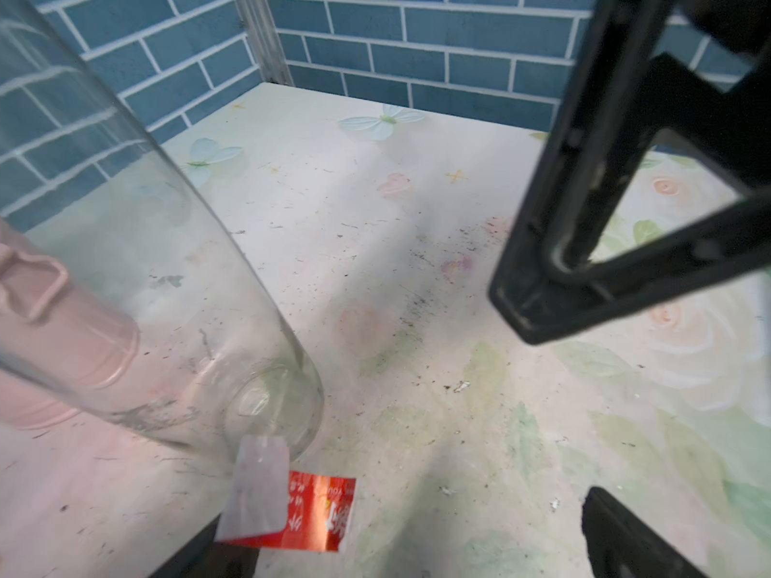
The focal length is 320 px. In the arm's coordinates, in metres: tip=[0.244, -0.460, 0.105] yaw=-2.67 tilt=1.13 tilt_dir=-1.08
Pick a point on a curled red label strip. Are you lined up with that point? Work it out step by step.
Curled red label strip: pixel (296, 511)
Spot straight below the gripper: (430, 530)
Error right in the picture ≈ -0.033 m
Error up in the picture ≈ -0.006 m, after correcting for the viewing angle (in raw pixels, the point is above the landing spot)
Picture right, in the arm's axes = (cos(yaw), sin(yaw)) = (cos(-2.67), sin(-2.67)) = (-0.891, -0.454)
Picture up, in the arm's axes = (-sin(yaw), cos(yaw)) = (0.454, -0.891)
Move = error right × picture right + error up × picture up = -0.033 × (-0.891, -0.454) + (-0.006) × (0.454, -0.891) = (0.027, 0.020) m
New position = tip + move = (0.244, -0.460) + (0.027, 0.020) = (0.271, -0.440) m
Length of the move = √(0.027² + 0.020²) = 0.034 m
Lined up (within 0.02 m)? 0.034 ≥ 0.02, so no
